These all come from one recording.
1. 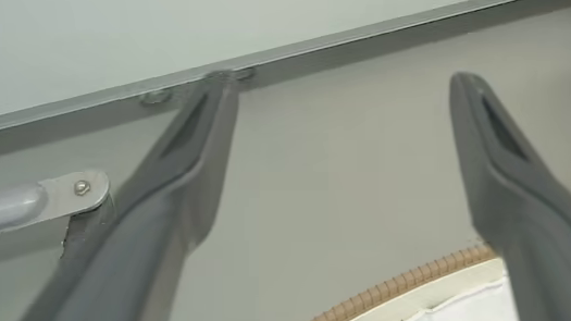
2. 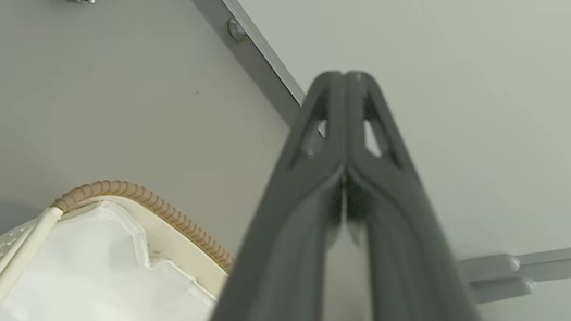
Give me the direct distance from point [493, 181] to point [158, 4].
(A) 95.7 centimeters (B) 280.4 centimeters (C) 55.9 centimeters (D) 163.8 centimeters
C
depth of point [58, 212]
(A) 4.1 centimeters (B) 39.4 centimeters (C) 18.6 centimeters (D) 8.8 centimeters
B
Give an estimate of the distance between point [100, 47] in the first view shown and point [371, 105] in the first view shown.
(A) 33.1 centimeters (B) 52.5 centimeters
A
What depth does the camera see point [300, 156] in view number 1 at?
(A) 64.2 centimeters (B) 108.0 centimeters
A
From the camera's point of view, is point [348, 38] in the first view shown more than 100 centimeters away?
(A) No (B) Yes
A
